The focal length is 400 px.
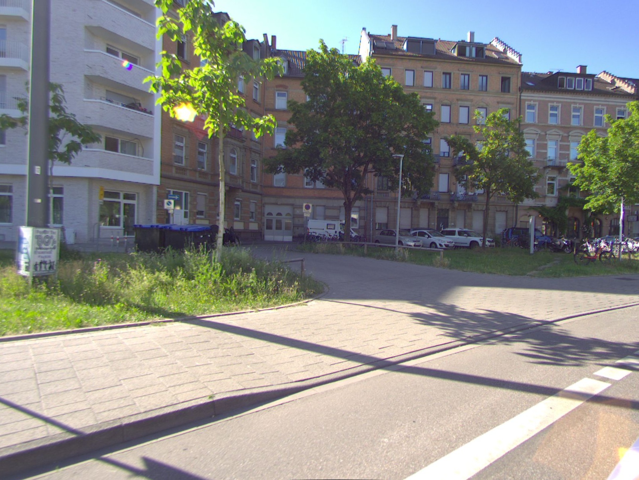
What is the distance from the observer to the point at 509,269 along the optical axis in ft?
46.4

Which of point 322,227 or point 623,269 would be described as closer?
point 623,269

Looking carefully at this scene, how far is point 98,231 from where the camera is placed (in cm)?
2520

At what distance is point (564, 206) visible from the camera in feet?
132

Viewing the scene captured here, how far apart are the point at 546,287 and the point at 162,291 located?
9.61 meters

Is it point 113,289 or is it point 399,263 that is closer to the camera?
point 113,289

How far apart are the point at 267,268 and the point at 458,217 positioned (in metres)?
35.3

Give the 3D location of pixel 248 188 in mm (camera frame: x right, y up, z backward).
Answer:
(-6524, 4583, -37027)

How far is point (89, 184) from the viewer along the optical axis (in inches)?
964

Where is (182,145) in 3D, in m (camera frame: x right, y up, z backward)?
(-10.06, 6.67, -29.68)

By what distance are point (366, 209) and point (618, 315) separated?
32440 millimetres

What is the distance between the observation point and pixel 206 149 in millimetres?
31869

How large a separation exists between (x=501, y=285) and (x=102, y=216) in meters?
29.1

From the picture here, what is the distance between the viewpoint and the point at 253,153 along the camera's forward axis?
123 ft

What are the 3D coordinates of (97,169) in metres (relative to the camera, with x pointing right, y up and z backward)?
(-12.94, 3.95, -23.75)

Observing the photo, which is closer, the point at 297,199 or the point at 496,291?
the point at 496,291

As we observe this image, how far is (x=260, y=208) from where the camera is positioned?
128ft

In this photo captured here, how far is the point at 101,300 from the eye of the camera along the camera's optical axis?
7.28m

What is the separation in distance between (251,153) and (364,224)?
12.8 m

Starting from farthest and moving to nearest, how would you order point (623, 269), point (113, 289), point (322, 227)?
point (322, 227) > point (623, 269) > point (113, 289)

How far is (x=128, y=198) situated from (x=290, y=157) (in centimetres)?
1498

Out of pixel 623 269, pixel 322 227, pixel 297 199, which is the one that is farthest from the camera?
pixel 297 199

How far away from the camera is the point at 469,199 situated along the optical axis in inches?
1551
